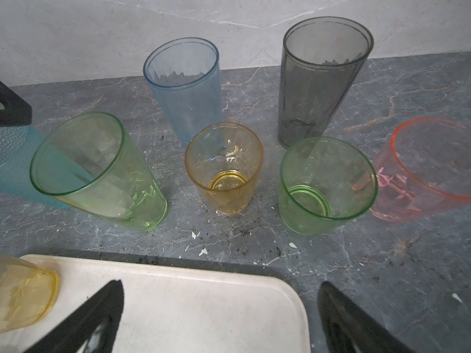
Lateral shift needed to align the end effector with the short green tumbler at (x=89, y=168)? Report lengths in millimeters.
143 mm to the left
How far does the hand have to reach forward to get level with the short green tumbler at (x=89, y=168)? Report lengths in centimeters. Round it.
13 cm
